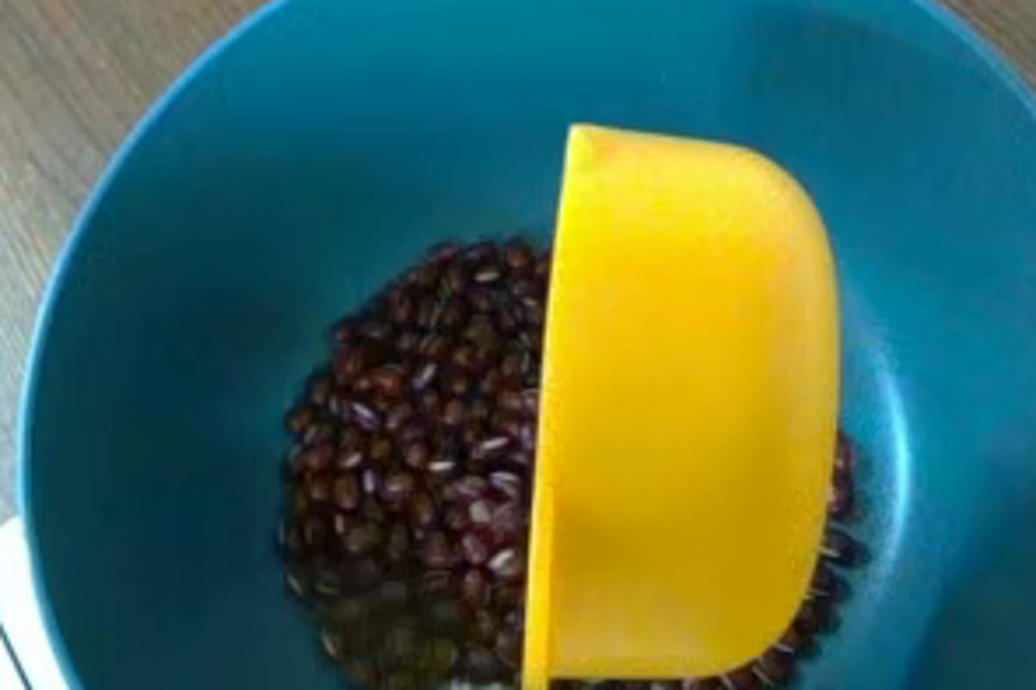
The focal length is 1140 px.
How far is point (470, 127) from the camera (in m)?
0.240
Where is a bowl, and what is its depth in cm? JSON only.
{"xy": [348, 138], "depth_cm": 22.8}
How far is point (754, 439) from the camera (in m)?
0.105
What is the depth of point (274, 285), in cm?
22.7
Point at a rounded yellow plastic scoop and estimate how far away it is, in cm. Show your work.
Location: (691, 274)
Opposite edges: (667, 674), (708, 147)
Size in the image = √((708 − 667)² + (674 − 147)²) = 529 px
True size ≈ 5.3 cm
Distance from the camera = focal length × true size ÷ size in the image = 1140 × 5.3 ÷ 529 = 11.4 cm
